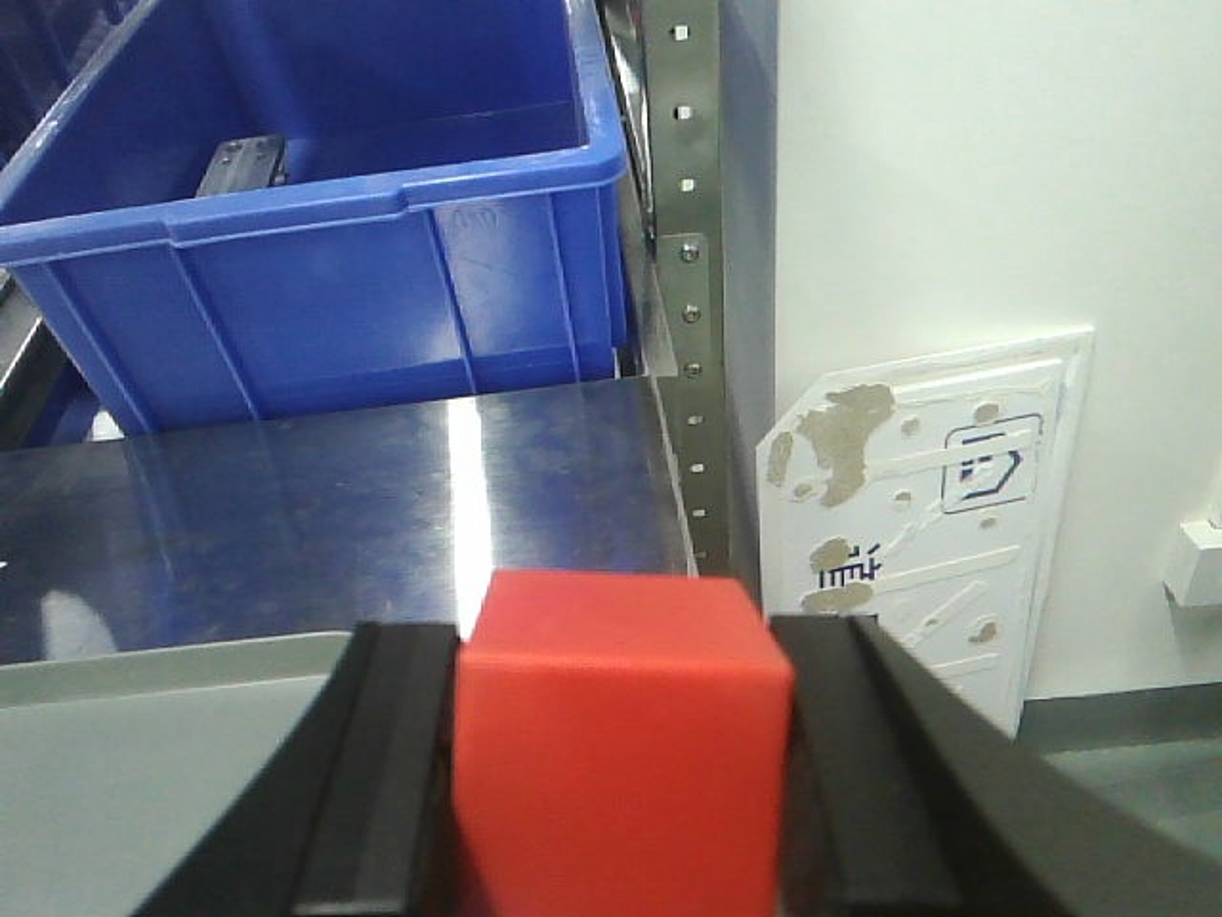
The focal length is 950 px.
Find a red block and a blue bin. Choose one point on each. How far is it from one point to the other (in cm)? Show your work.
Red block: pixel (621, 702), depth ~ 8.7 cm
Blue bin: pixel (434, 249), depth ~ 51.3 cm
Gap across the image ~ 15.3 cm
Depth gap = 51.3 - 8.7 = 42.6 cm
Distance = sqrt(gap across the image**2 + depth gap**2) = sqrt(15.3**2 + 42.6**2) = 45.3 cm
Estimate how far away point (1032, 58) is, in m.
0.69
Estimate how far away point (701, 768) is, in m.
0.09
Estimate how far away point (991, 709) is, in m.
1.14
